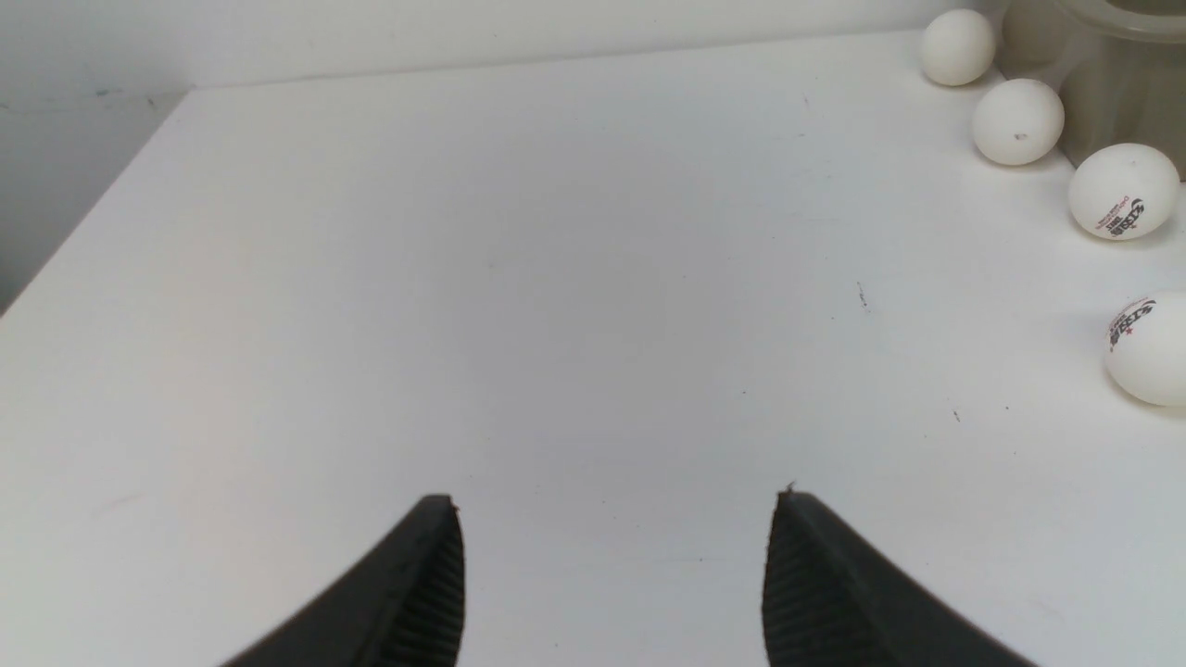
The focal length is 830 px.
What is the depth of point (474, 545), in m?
0.286
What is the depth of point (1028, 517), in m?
0.273
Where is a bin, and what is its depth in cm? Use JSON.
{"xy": [1112, 83], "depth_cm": 35.1}
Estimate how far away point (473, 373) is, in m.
0.348
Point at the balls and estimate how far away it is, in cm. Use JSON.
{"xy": [1122, 192], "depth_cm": 34.7}
